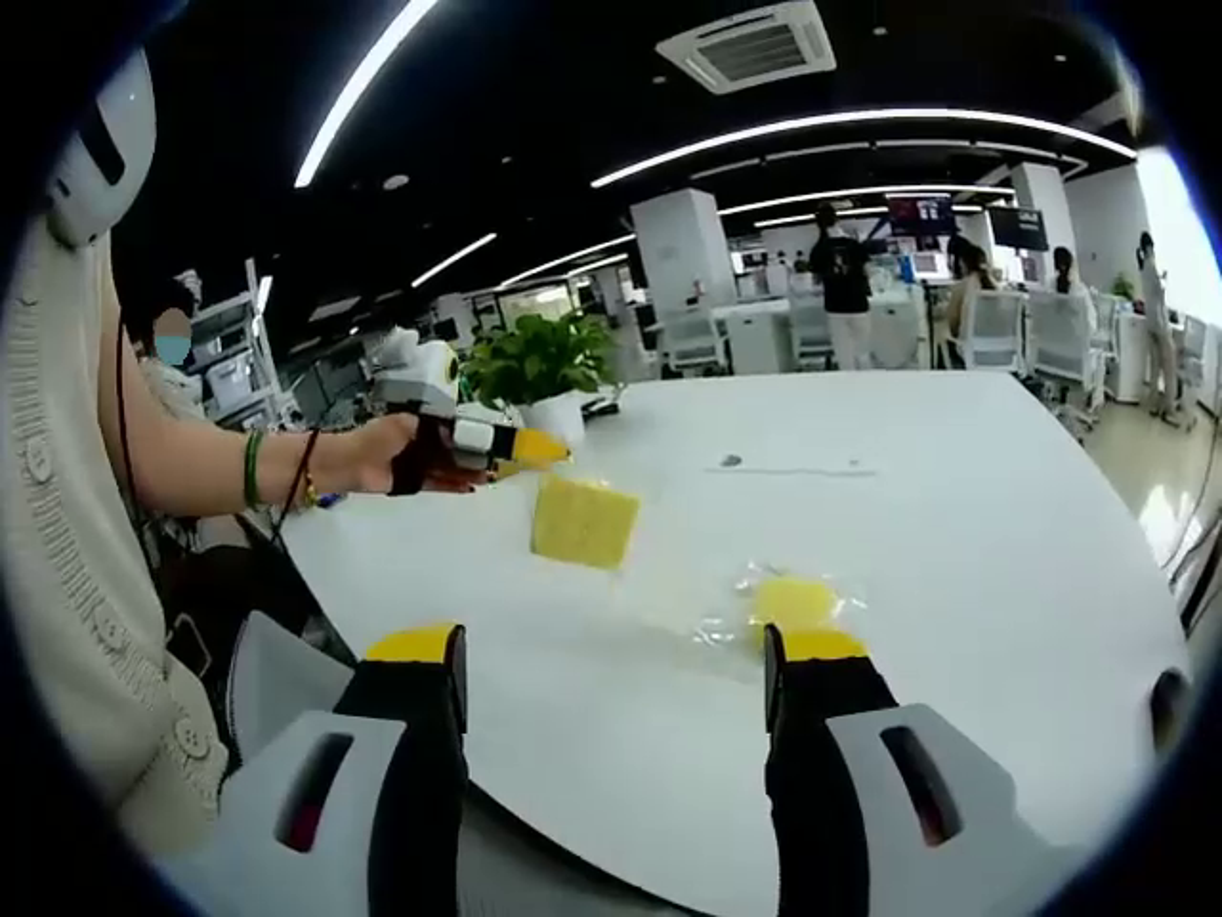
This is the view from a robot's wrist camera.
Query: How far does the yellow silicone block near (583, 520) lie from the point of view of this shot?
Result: 341 mm.
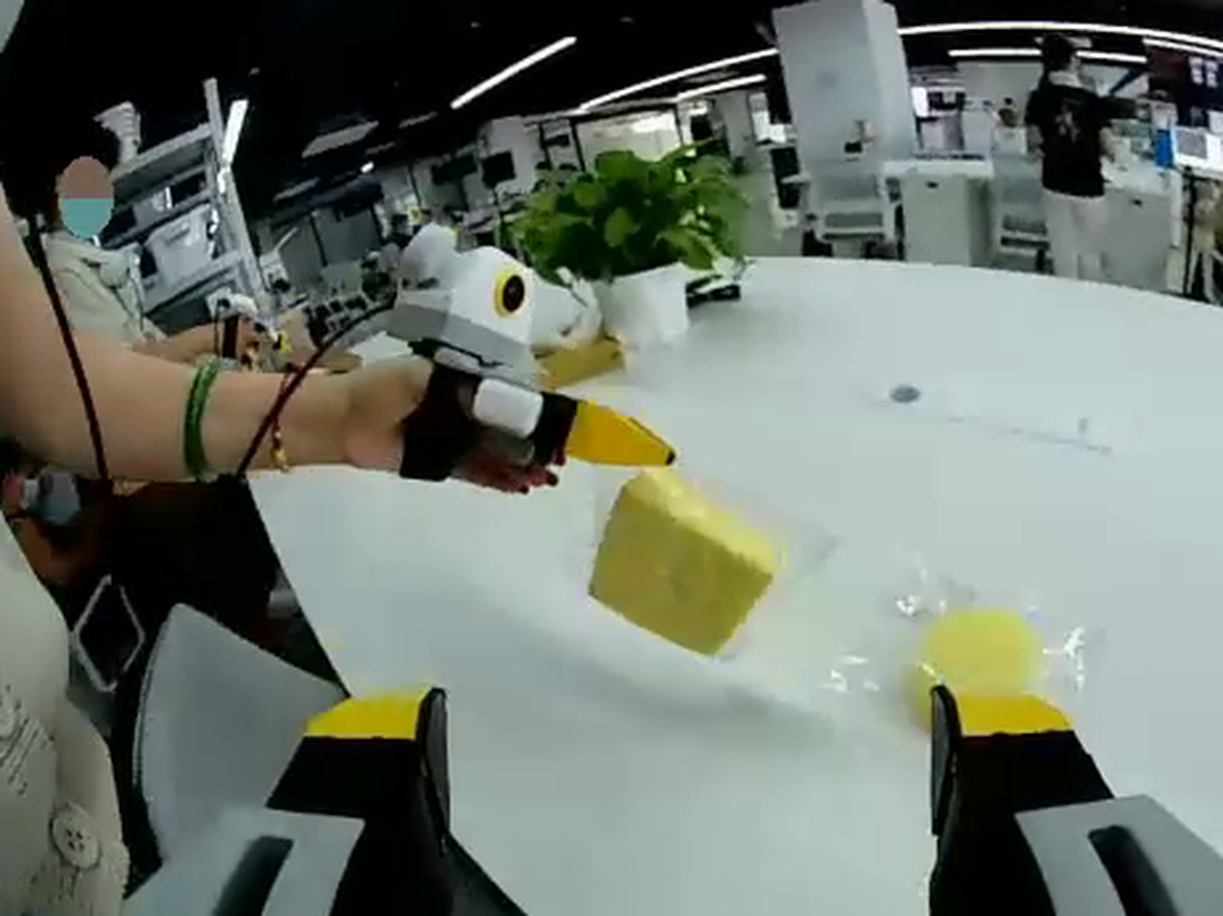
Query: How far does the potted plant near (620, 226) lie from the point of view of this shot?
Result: 730 mm.
